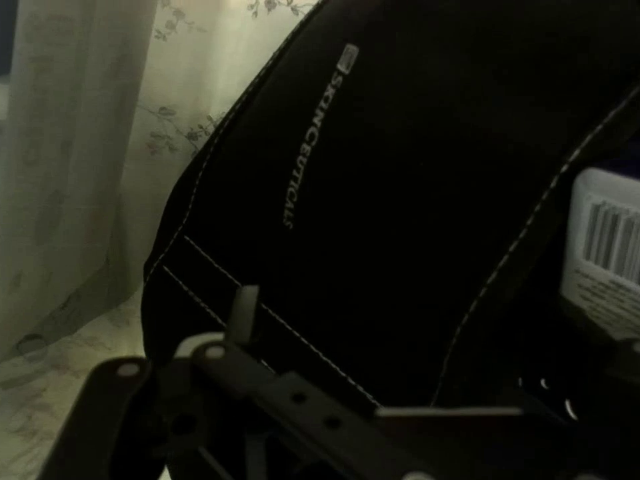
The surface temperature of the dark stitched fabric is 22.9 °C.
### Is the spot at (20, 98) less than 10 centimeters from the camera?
no

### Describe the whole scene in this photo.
A large dark fabric item with pale stitching and printed lettering fills most of the view, with the dark metal parts of a gripper in front of it along the bottom. Pale curtain-like fabric with a faint floral pattern hangs on the left, and a white label with a barcode shows at the right edge. The lighting is dim.

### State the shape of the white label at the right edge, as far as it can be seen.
It looks like a rectangle with a rounded corner, though part of it is cut off by the edge of the photo.

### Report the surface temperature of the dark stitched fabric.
22.9 °C

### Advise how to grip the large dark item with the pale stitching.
Pinch a fold or a stitched seam of the fabric firmly, and lift slowly in case there is something inside.

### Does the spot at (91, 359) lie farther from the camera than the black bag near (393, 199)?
yes

